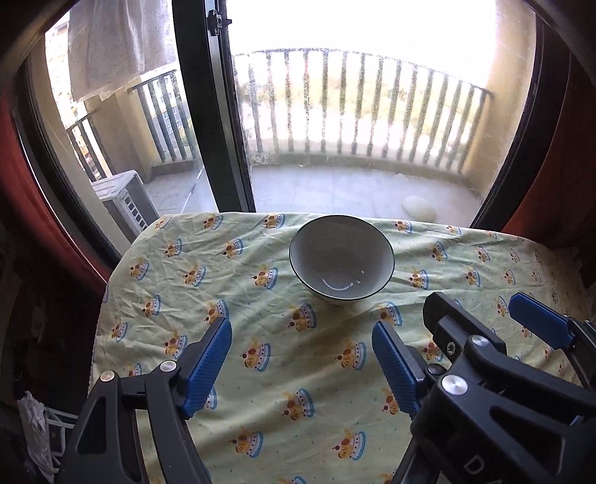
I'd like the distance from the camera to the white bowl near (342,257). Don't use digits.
Thirty-one centimetres
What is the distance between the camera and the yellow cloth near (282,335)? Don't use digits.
Twenty-seven centimetres
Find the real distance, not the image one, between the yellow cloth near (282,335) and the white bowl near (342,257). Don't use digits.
Thirteen centimetres
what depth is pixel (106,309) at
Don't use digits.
Twenty-seven centimetres
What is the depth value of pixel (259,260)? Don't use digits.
Thirty-four centimetres
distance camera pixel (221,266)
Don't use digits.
Thirty-four centimetres
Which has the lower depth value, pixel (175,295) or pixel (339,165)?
Pixel (175,295)
